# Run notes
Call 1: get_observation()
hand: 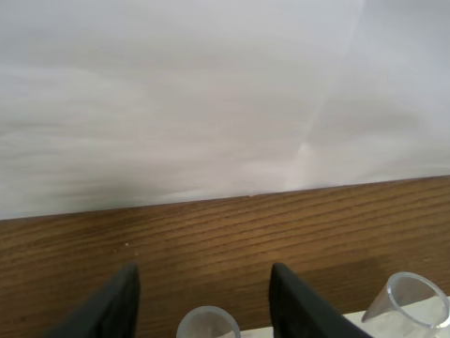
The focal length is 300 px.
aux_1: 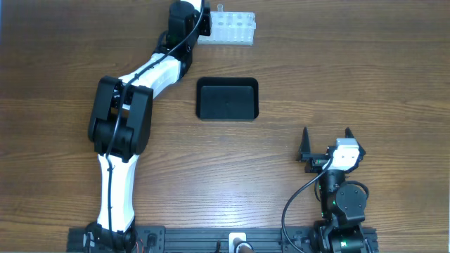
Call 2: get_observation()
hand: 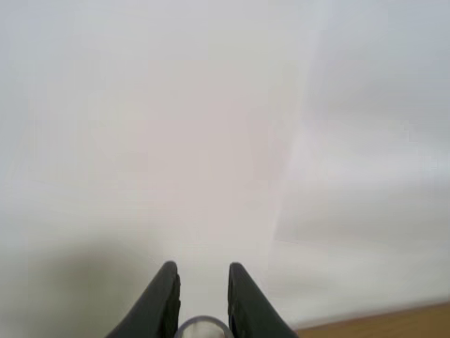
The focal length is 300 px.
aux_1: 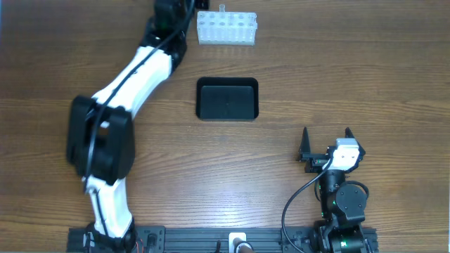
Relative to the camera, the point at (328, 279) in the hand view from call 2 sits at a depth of 39.4 cm.
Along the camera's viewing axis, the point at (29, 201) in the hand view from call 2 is 24.1 cm out.
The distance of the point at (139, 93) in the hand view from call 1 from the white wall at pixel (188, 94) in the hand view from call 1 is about 3.4 cm.
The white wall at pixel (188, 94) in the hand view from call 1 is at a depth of 20.9 cm.
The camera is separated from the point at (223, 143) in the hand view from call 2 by 26.6 cm.
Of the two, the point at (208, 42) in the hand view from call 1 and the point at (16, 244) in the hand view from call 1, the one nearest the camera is the point at (208, 42) in the hand view from call 1.
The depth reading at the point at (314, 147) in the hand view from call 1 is 27.3 cm.
